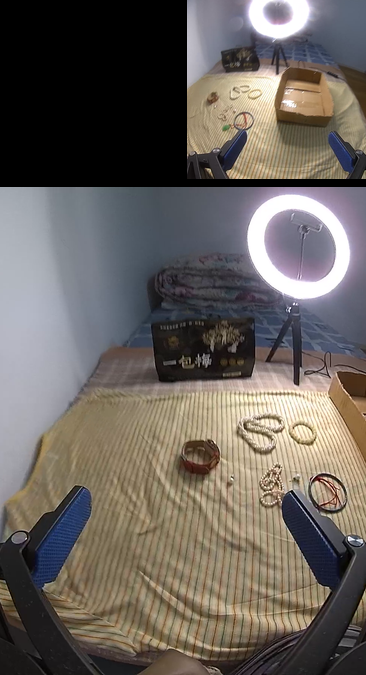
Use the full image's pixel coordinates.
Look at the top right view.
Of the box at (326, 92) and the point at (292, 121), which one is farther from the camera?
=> The box at (326, 92).
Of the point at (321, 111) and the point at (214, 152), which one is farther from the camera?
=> The point at (321, 111).
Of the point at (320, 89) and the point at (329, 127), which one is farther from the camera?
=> The point at (320, 89).
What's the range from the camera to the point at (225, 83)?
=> Approximately 48cm.
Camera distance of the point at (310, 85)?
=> Approximately 43cm.
